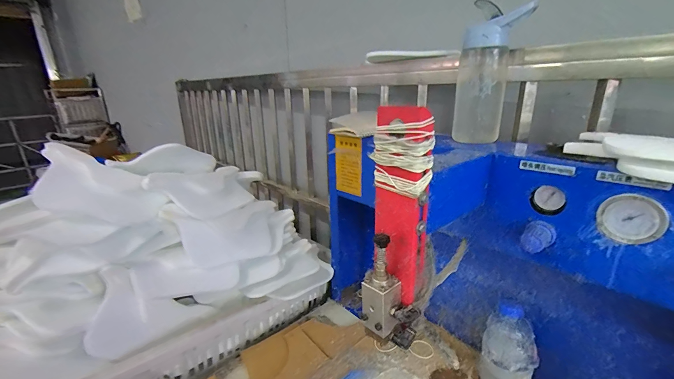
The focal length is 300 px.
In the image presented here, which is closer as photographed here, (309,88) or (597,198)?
(597,198)

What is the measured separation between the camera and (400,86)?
66.2cm

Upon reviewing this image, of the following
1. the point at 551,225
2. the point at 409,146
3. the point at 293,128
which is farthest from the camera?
the point at 293,128

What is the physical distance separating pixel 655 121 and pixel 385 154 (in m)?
0.48

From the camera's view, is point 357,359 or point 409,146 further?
point 357,359

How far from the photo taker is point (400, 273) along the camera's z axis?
0.37 meters

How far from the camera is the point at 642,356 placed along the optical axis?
44.8 cm

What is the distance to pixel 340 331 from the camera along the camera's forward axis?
0.71 metres

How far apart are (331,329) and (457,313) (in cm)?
29.0

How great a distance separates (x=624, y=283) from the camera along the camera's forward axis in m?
0.36

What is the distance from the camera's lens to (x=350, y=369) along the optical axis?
0.60 metres

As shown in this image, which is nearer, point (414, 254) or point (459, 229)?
point (414, 254)

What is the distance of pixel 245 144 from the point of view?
1.40 meters

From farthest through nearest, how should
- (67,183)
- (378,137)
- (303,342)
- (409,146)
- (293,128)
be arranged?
(293,128), (303,342), (67,183), (378,137), (409,146)

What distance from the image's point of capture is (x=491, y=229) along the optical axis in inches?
18.38

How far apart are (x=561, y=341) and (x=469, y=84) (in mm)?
471

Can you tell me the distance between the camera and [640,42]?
1.276 feet

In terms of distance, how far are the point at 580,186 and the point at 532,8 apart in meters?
0.27

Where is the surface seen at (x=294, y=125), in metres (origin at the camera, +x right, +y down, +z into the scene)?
(-0.146, -0.224, 1.045)

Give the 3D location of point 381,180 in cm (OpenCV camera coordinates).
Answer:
(5.2, -1.1, 35.5)

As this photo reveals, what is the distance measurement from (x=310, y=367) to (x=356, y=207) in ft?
1.19

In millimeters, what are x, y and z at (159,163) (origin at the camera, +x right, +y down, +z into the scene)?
(-407, -59, 688)

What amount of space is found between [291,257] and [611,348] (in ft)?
2.07
